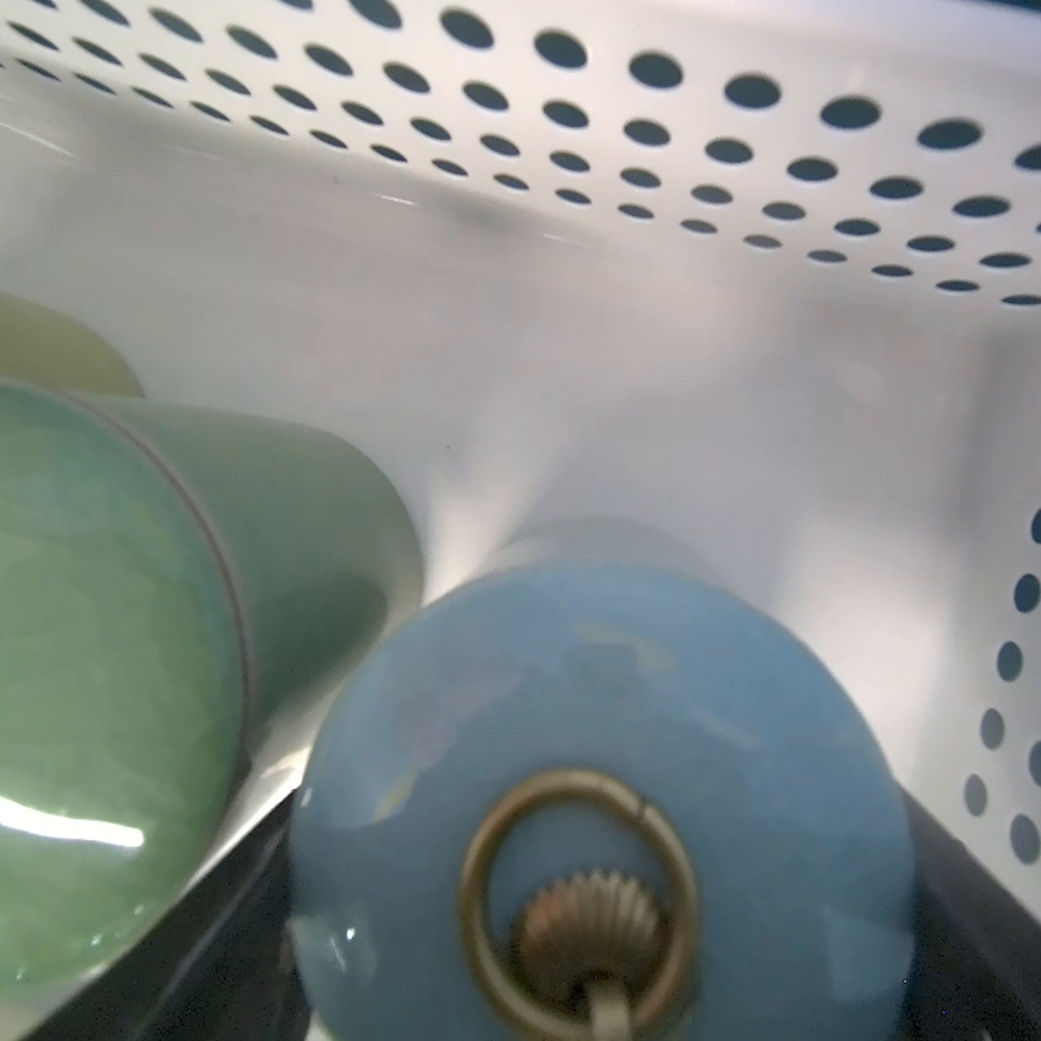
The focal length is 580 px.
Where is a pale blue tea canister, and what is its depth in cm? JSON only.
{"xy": [599, 833], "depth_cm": 6.9}
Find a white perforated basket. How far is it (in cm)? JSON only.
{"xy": [737, 272], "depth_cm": 14.7}
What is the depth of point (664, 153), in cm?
10.2
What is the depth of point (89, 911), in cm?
7.4
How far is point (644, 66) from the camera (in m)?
0.085
